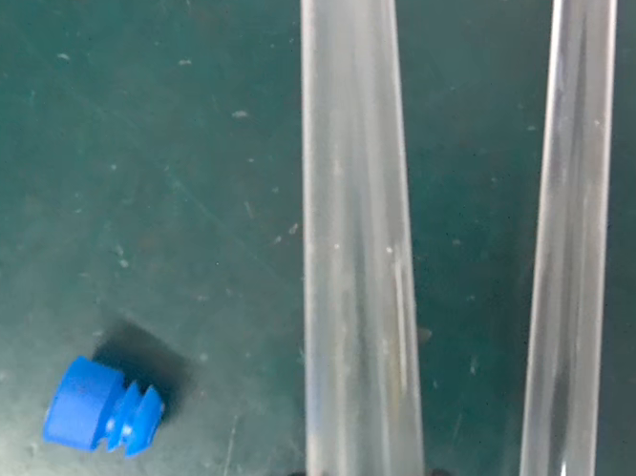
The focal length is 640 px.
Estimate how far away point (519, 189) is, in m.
0.152
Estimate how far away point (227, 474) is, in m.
0.143
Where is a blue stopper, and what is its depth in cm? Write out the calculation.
Location: (104, 415)
Opposite edges: (55, 394), (154, 434)
Span in pixels = √((154 - 55)² + (434 - 394)²) = 107 px
True span ≈ 2.1 cm
Distance from the camera = focal length × true span / span in pixels = 640 × 2.1 / 107 = 12.6 cm
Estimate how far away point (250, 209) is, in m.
0.151
